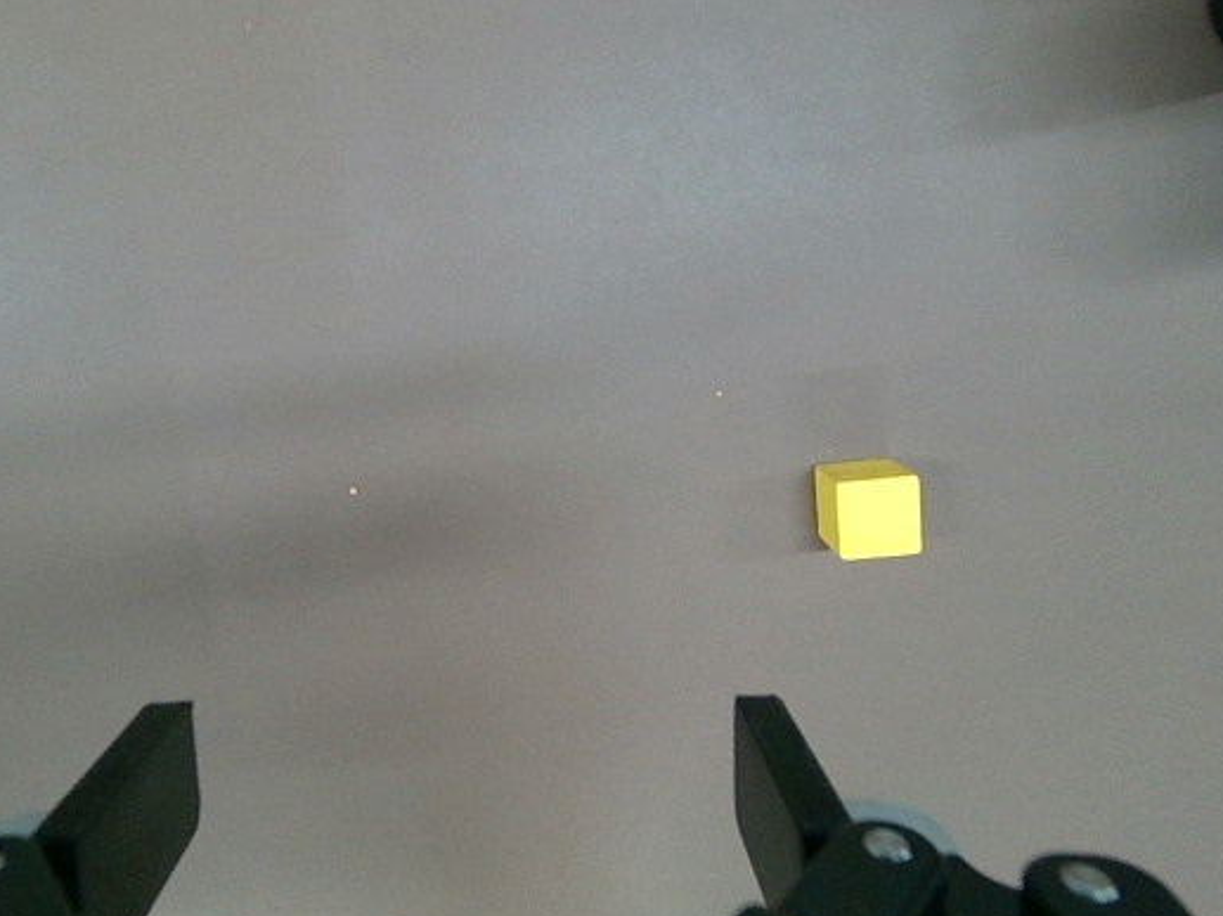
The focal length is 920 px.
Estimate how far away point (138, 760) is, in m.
0.134
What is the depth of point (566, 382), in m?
0.592
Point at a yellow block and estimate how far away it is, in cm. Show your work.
Pixel: (864, 498)
Edges: (817, 514), (920, 504)
Apparent size = sqrt((920 - 817)^2 + (514 - 504)^2) = 103 px
Actual size: about 6.1 cm
Distance = focal length * actual size / apparent size = 920 * 6.1 / 103 = 54.5 cm
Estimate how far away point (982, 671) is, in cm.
61.1
